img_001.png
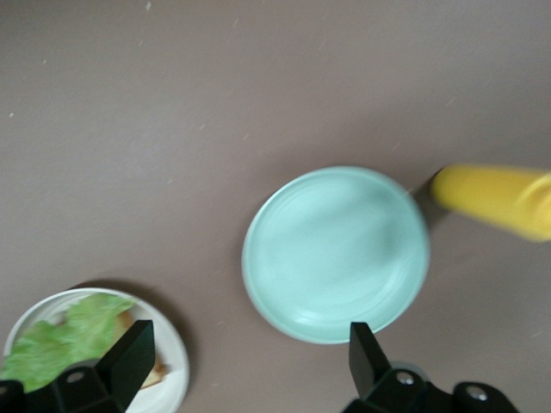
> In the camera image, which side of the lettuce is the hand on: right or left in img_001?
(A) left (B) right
B
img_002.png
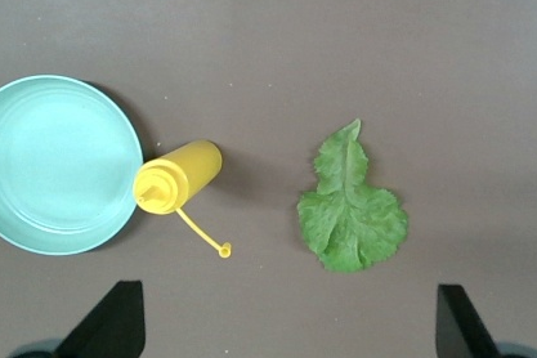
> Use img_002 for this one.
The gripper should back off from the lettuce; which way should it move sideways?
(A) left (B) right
A
